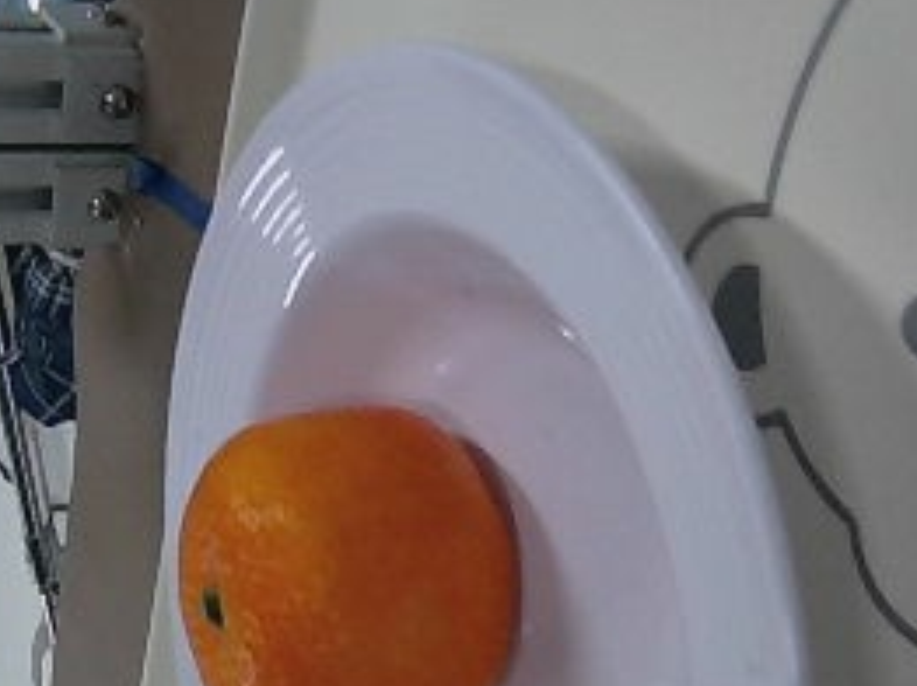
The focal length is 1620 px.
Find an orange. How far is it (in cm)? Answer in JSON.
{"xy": [344, 547], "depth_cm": 29.6}
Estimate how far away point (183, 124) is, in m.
0.449
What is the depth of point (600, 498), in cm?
29.7
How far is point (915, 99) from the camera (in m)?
0.222
